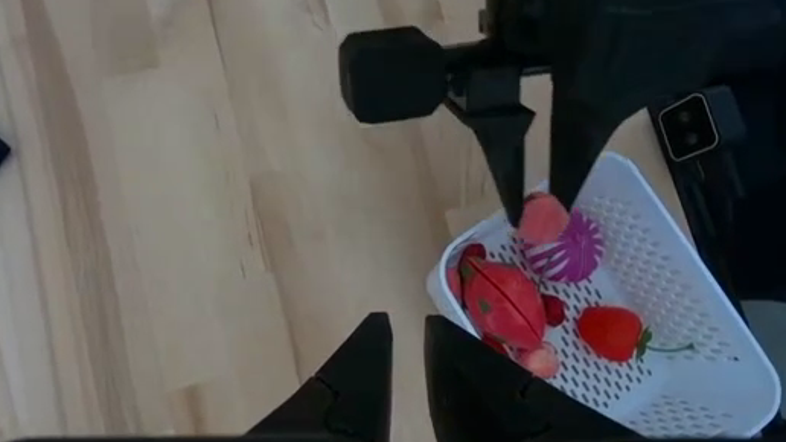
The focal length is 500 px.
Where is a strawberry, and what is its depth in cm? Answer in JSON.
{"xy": [614, 334], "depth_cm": 35.4}
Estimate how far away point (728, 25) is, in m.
0.157
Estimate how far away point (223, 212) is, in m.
0.372
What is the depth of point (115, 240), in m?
0.362
